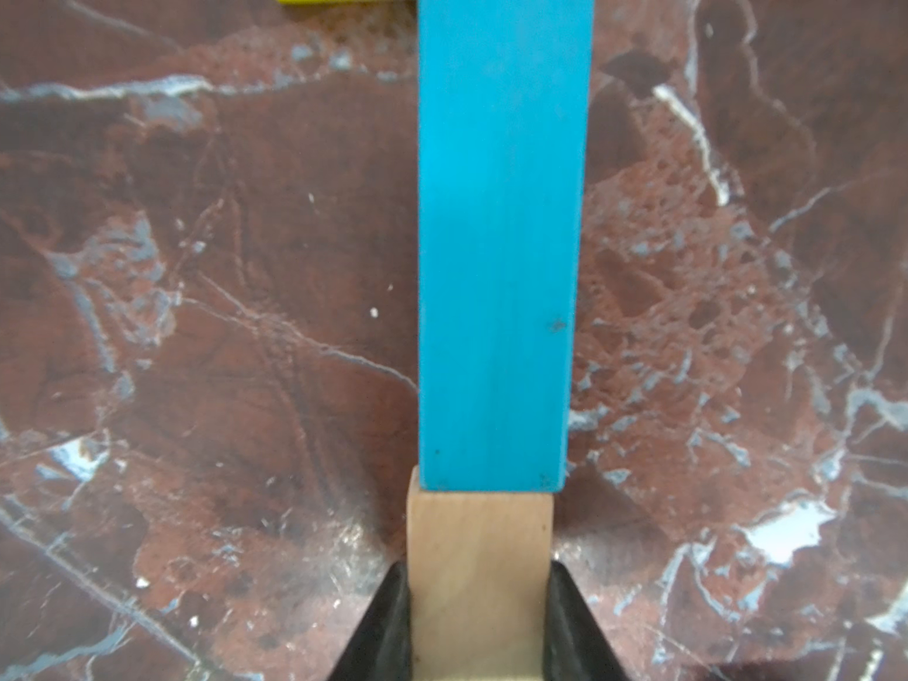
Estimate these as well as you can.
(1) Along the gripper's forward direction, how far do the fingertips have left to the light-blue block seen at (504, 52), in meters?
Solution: 0.017
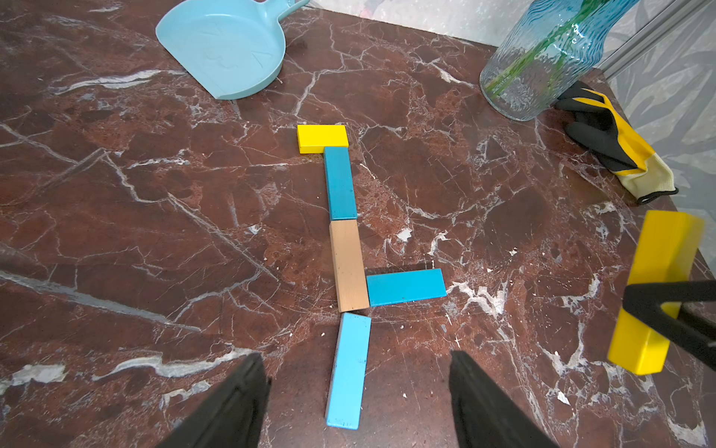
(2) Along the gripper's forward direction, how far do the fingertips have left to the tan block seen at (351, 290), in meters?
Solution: 0.137
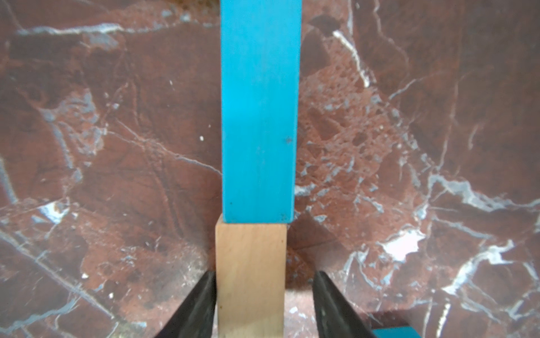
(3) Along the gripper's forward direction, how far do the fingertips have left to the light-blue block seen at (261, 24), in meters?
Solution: 0.020
